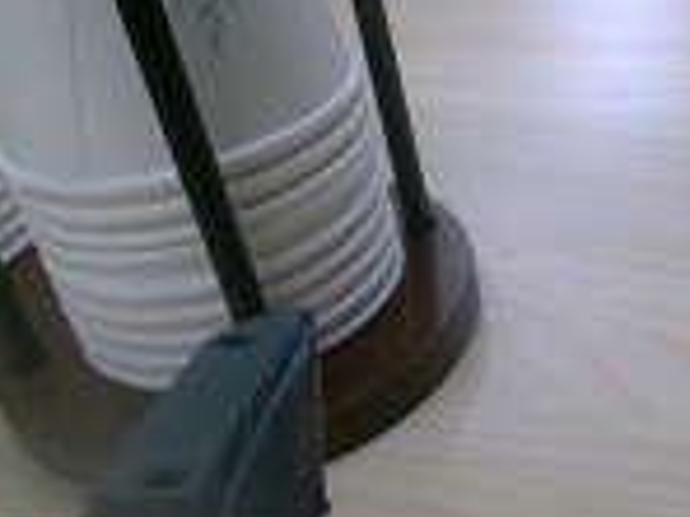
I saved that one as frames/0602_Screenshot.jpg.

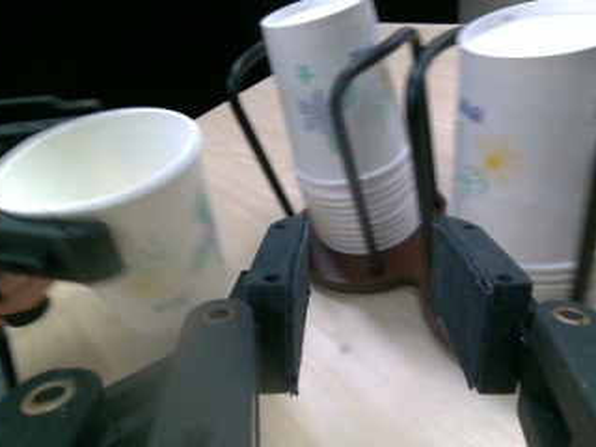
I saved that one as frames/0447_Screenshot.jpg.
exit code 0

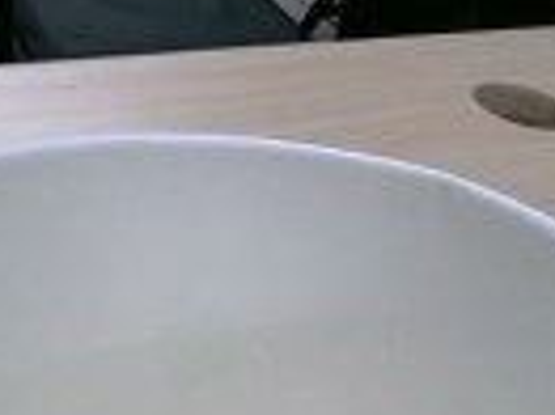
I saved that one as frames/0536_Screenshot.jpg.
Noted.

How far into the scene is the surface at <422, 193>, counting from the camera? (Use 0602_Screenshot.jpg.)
roughly 0.232 m
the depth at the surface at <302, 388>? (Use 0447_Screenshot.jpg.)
roughly 0.208 m
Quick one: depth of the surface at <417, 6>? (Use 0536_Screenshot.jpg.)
roughly 1.619 m
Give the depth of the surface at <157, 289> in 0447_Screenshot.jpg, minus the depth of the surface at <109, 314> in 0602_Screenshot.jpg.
-0.046 m
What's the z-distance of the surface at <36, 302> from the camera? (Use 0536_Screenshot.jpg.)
roughly 0.091 m
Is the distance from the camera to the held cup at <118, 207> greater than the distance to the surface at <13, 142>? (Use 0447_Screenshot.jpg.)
no
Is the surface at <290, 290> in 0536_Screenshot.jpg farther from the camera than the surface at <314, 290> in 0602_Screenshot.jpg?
no
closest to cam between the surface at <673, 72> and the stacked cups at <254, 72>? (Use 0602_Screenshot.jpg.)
the stacked cups at <254, 72>
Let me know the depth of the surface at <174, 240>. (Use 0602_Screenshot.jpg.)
roughly 0.186 m
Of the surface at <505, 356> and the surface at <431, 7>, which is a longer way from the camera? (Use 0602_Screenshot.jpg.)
the surface at <431, 7>
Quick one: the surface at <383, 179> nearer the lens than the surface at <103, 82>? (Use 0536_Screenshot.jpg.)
yes
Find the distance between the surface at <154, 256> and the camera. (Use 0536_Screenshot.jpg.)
roughly 0.097 m
